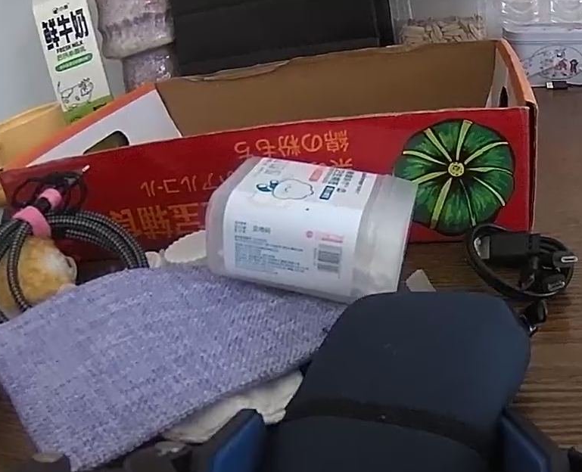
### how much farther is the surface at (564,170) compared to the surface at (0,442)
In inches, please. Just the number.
5.0

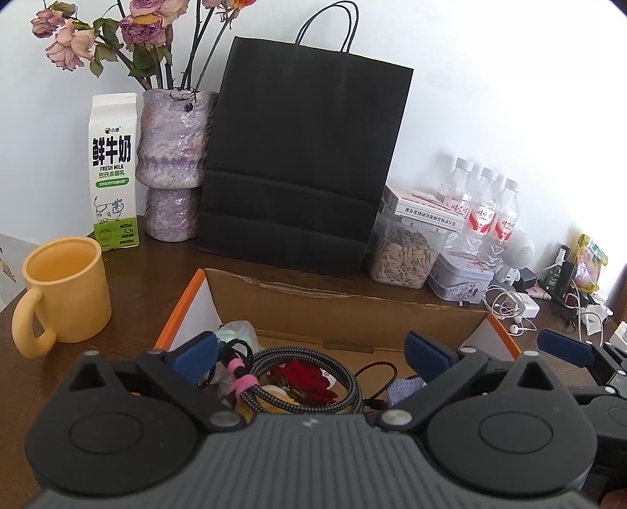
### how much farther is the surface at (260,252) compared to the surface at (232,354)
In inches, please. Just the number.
9.8

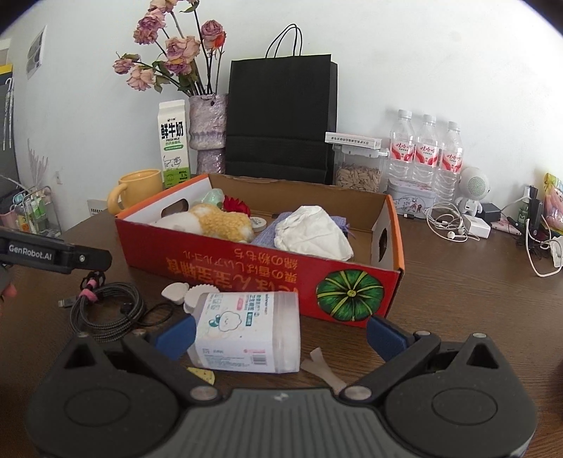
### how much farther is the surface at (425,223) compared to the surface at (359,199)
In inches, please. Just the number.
3.2

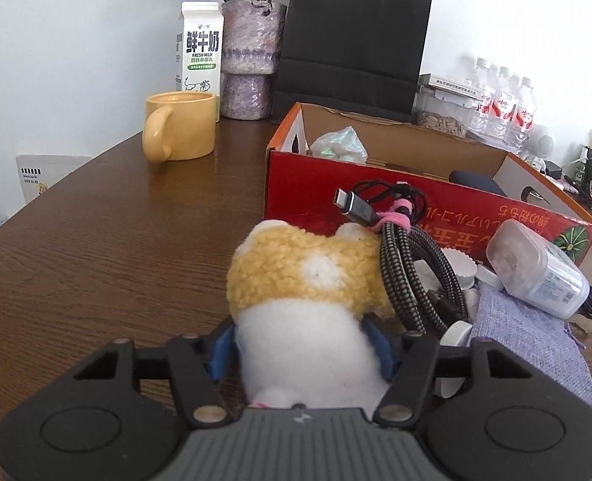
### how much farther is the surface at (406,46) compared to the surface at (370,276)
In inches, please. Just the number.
12.6

